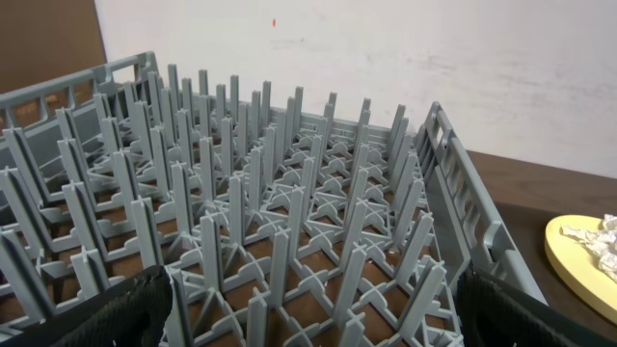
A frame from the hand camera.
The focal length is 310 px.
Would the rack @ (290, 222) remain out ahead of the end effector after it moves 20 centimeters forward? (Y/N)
N
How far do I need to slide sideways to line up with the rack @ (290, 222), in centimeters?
1.7 centimeters left
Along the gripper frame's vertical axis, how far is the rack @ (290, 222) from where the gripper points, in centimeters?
8.6 centimeters down
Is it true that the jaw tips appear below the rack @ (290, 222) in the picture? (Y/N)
Y
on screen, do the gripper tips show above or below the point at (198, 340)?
above
